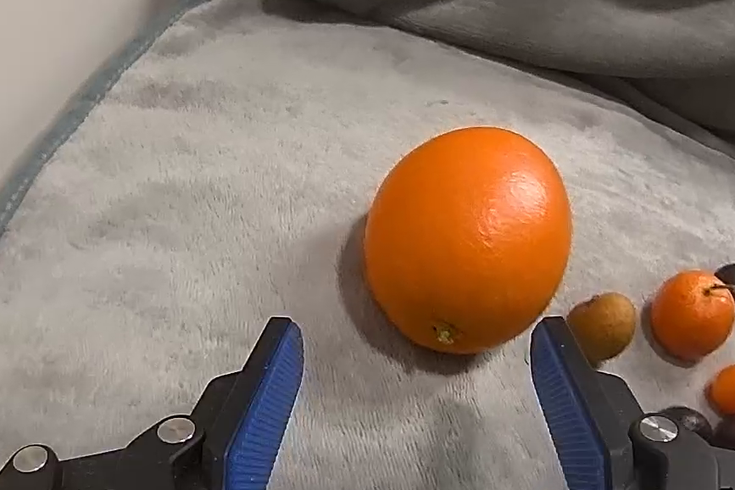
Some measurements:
Prompt: Would the large orange at (x=467, y=222) make it through a 3 centimeters-wide passage? Return a boolean.
Response: false

Prompt: Tell me the distance between the camera and the small orange fruit at (x=693, y=310).
Response: about 18.1 centimeters

